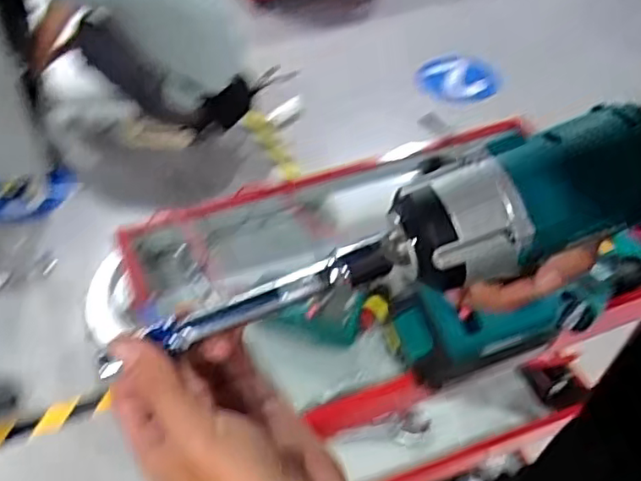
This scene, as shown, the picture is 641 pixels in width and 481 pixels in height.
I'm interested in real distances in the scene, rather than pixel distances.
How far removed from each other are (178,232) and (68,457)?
2.258 feet

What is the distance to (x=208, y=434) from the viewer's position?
0.839 ft

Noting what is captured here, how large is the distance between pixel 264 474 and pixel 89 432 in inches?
45.00

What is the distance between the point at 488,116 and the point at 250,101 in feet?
2.82

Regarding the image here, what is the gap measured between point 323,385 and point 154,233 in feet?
0.98

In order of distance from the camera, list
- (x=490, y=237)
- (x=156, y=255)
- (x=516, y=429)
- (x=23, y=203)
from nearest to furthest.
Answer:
(x=490, y=237) < (x=156, y=255) < (x=516, y=429) < (x=23, y=203)

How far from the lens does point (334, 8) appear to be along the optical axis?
2244mm

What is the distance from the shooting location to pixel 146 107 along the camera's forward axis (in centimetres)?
182.7

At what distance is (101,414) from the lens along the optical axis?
1269 mm

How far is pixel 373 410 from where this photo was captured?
0.66 meters

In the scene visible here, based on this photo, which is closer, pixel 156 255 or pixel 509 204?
pixel 509 204

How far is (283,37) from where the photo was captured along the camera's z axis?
2.18 meters

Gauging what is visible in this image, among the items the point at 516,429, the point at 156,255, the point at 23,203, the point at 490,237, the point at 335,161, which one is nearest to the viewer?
the point at 490,237

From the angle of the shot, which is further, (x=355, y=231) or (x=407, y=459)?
(x=407, y=459)

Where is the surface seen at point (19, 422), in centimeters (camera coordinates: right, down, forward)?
(-66.5, 40.1, 132.1)

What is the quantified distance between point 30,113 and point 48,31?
14.73 inches

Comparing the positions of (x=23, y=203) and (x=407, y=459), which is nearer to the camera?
(x=407, y=459)

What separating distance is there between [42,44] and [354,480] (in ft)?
4.77

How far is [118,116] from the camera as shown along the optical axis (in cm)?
218.2

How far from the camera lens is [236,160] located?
1.91 meters

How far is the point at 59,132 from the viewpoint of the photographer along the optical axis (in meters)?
2.09

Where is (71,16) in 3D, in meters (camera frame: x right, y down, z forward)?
(-0.676, -0.609, 1.647)

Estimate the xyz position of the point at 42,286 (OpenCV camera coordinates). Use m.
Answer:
(-0.760, 0.127, 1.647)
